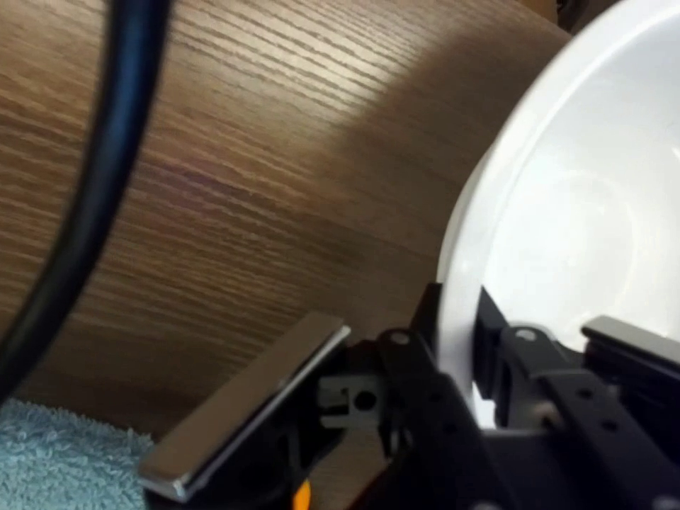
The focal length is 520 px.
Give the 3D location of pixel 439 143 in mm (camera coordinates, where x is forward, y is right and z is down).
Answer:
(199, 38, -43)

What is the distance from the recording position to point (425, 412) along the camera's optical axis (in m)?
0.093

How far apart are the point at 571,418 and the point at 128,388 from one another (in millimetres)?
147

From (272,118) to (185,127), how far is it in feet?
0.093

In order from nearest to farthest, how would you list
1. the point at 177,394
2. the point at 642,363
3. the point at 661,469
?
the point at 661,469
the point at 642,363
the point at 177,394

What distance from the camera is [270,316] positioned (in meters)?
0.192

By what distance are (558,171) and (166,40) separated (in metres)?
0.150

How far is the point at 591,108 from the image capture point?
0.621ft

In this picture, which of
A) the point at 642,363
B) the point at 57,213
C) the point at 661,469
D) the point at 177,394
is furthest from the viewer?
the point at 177,394

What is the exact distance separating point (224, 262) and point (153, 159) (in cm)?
4.1

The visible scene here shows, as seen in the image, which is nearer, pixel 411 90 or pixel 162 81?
pixel 162 81

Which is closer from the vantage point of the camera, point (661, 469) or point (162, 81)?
point (661, 469)

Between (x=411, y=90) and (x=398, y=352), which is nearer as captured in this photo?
(x=398, y=352)

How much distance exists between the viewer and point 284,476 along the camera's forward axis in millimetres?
87

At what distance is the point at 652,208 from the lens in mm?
215

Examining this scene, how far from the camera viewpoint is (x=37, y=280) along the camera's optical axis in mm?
166

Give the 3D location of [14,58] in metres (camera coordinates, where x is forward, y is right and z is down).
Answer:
(0.154, -0.093, -0.056)

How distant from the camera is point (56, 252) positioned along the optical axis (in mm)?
166

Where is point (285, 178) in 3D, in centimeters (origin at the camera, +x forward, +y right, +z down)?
(18.4, -1.9, -2.7)

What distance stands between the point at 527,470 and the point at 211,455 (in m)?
0.053

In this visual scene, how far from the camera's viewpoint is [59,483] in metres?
0.164

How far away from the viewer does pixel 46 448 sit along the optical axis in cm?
16.4
